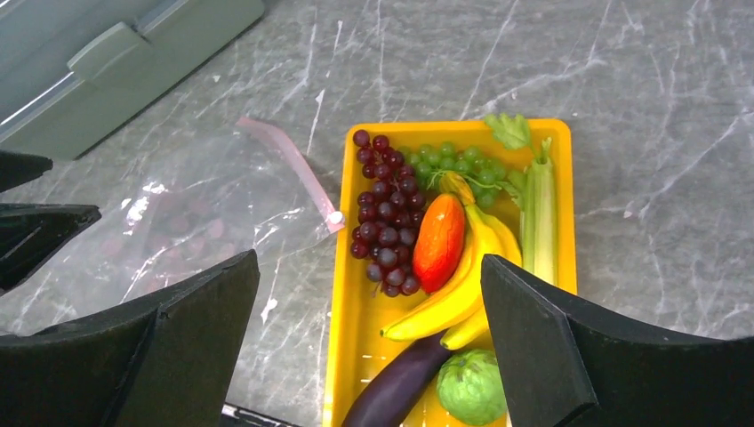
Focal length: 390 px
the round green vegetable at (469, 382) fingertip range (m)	0.27
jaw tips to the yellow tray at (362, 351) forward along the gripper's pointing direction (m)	0.08
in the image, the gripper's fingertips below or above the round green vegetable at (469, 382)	above
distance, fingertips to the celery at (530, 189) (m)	0.33
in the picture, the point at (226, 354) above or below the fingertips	below
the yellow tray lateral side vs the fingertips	left
